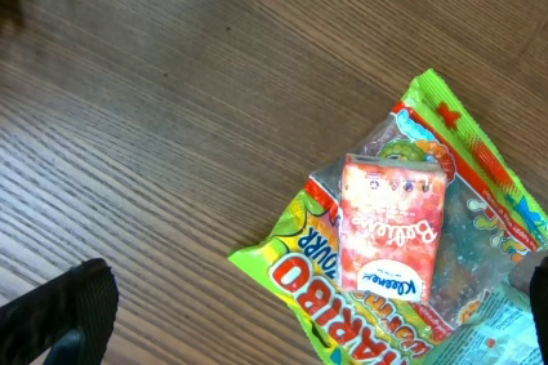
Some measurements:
> If I push the Haribo bag at (366, 328) from its right side, will it move away from the centre or toward the centre of the photo? Return JSON.
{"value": "toward the centre"}
> If this photo were printed on thin paper and viewed from the front, which side would the Haribo bag at (366, 328) be on, right or left? Return JSON.
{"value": "right"}
